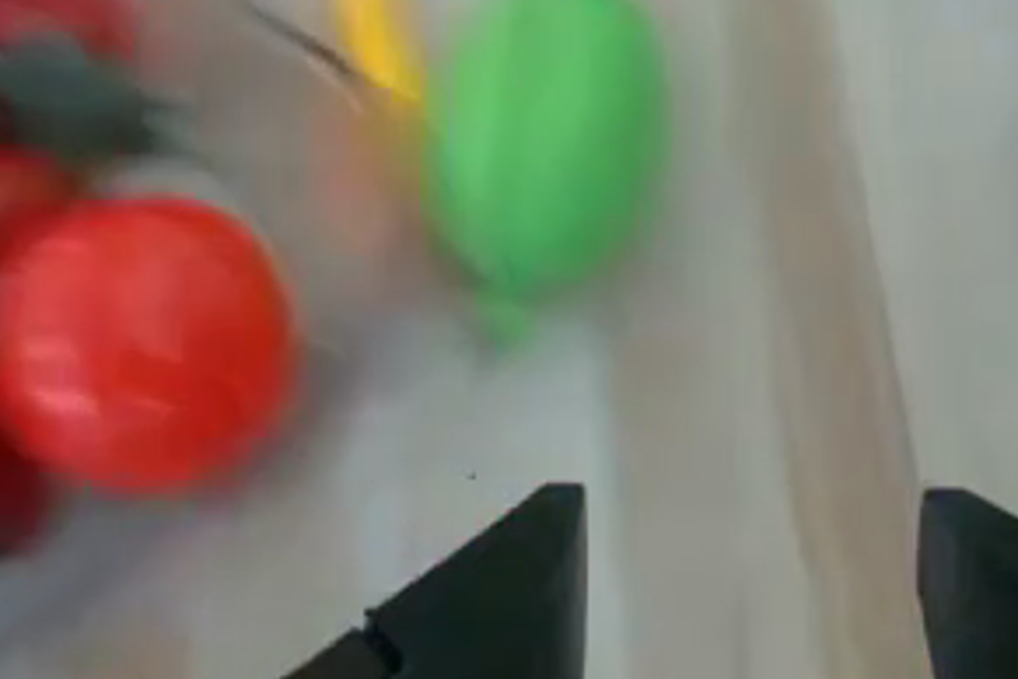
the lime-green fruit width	5.7 centimeters
